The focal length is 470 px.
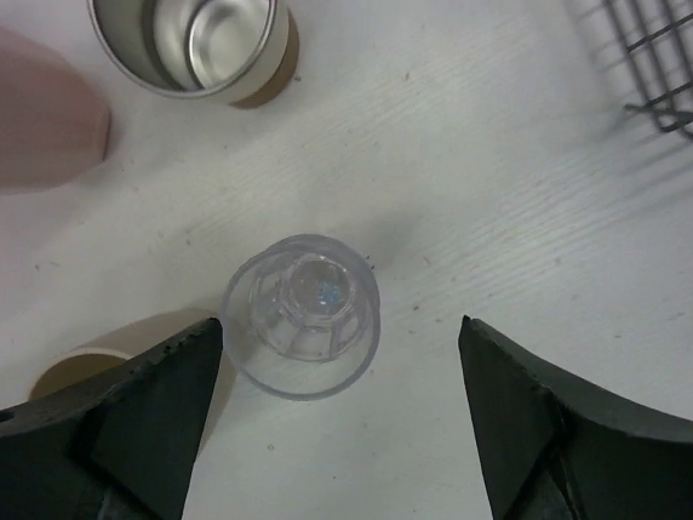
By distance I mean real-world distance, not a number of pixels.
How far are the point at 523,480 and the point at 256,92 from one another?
20.8cm

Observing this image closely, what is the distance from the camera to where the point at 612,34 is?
0.817ft

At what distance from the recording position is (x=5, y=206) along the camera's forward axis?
300mm

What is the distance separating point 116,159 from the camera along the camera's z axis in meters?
0.288

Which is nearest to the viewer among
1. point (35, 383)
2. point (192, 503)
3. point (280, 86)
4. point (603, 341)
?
point (35, 383)

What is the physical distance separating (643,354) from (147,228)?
1.028 ft

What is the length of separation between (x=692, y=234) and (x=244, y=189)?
262mm

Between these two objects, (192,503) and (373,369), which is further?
(192,503)

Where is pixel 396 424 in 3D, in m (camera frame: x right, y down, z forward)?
(0.033, 0.106, 0.301)

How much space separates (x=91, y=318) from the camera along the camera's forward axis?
0.308 m

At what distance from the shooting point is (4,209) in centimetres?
30.1

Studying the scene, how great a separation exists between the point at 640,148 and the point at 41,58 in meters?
0.311

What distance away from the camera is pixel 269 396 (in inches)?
12.07

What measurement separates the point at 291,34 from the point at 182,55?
6.7 cm

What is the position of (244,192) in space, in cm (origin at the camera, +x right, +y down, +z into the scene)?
(-6.1, -4.0, 28.4)

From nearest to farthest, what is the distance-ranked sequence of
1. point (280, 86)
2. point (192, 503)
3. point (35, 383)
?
point (35, 383)
point (280, 86)
point (192, 503)

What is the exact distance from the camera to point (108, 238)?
0.297 metres

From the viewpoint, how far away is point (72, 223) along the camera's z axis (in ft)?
0.977

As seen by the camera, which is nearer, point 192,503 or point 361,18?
point 361,18

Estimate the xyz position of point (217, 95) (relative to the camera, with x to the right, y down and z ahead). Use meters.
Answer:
(-0.054, -0.070, 0.202)

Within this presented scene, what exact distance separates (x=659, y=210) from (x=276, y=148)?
22.3 cm

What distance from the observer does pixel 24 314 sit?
0.313 m

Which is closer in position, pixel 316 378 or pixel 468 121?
pixel 468 121
